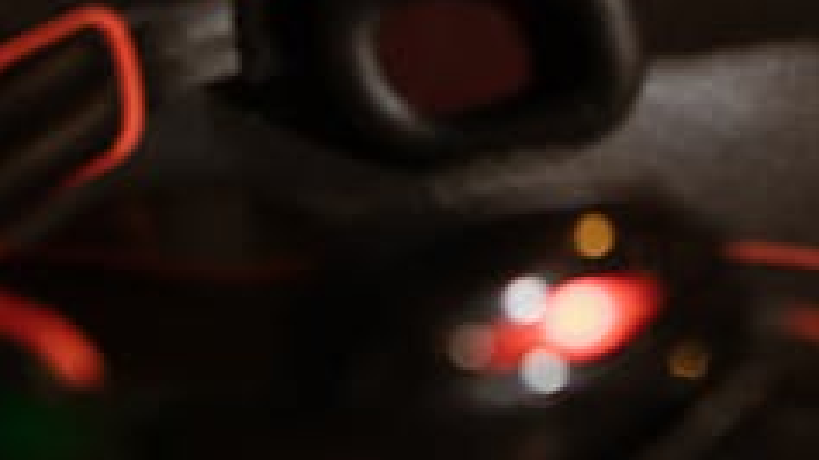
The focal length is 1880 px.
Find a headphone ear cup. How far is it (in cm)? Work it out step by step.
Pixel: (478, 36)
Edge pixels: (316, 43), (641, 32)
Size in pixels = √((641 − 316)² + (43 − 32)²) = 325 px
Physical size ≈ 10.3 cm
Distance from the camera = focal length × physical size / size in pixels = 1880 × 10.3 / 325 = 59.6 cm
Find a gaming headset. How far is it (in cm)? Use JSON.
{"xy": [274, 288], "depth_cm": 51.6}
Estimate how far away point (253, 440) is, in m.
0.44
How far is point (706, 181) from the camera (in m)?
0.63
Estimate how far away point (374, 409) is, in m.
0.44
